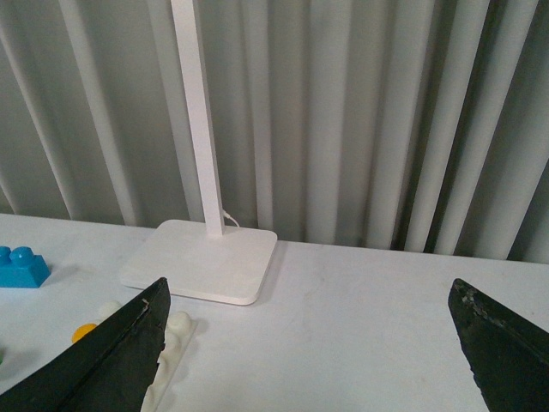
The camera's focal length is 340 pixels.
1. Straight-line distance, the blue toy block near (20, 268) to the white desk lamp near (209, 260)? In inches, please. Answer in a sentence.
The distance from the blue toy block near (20, 268) to the white desk lamp near (209, 260) is 10.1 inches.
